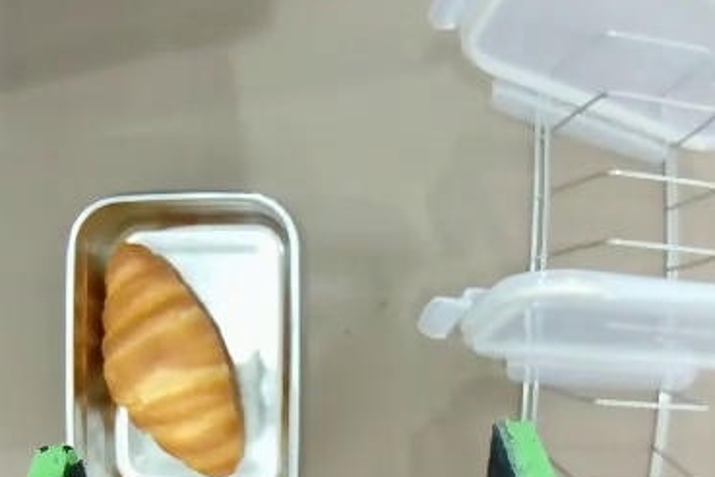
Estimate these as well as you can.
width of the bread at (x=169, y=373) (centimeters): 6.8
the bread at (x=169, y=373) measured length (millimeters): 144
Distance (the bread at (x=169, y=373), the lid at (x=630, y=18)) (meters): 0.303
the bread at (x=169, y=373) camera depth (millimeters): 380
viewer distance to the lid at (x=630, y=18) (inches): 11.7
